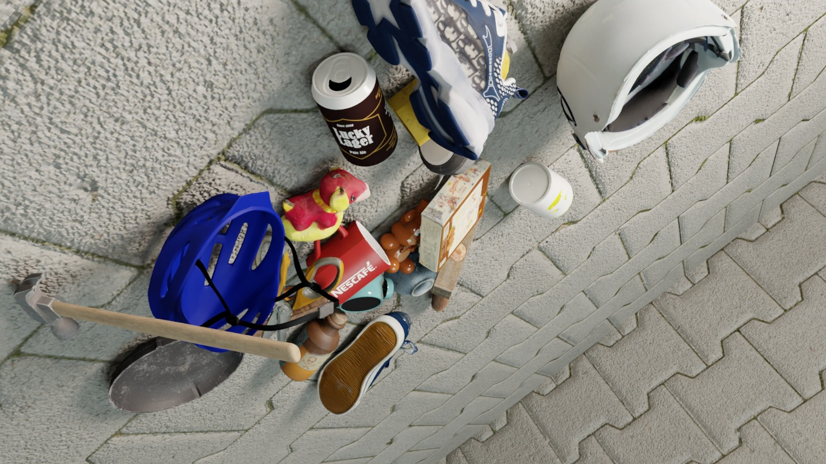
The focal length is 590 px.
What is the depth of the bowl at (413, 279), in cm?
109.0
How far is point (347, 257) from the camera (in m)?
0.844
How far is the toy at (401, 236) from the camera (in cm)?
95.7
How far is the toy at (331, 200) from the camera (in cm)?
78.1
